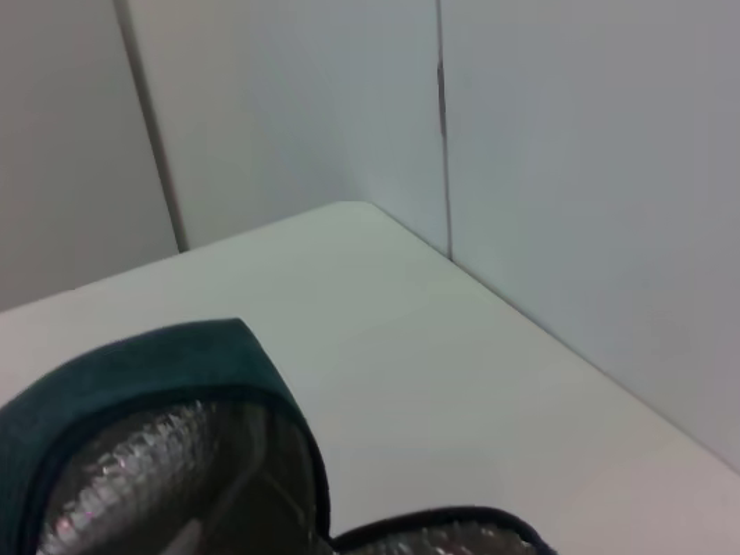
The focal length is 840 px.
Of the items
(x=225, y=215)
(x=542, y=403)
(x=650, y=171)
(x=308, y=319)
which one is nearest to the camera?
(x=650, y=171)

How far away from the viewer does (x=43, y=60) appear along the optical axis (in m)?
1.266

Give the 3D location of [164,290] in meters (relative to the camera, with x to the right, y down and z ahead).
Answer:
(-0.162, 0.010, 0.658)

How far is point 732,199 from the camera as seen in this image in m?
0.380

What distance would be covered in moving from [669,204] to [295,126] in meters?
0.464

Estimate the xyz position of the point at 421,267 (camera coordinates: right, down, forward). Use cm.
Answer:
(3.9, -0.8, 63.6)

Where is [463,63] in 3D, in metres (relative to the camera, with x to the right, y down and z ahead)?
(0.057, -0.131, 0.516)

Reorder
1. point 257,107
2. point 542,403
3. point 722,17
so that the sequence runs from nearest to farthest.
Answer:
1. point 722,17
2. point 542,403
3. point 257,107

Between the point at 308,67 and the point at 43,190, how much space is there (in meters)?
0.803

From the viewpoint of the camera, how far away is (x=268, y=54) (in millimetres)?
795

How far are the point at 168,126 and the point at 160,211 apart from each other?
22.5cm

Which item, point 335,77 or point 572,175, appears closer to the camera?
point 572,175

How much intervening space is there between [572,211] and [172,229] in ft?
3.612

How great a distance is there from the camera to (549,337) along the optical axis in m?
0.544

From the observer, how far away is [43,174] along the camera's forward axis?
53.30 inches

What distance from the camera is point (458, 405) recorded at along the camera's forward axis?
0.504m

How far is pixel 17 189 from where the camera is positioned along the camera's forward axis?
1352 mm

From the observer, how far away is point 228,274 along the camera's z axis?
2.185 feet

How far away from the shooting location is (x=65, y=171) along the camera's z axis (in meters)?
1.363

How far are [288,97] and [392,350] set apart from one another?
0.335 meters

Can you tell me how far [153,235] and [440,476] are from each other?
110.9 centimetres

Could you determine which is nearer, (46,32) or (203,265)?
(203,265)

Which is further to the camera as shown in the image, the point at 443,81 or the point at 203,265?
the point at 203,265
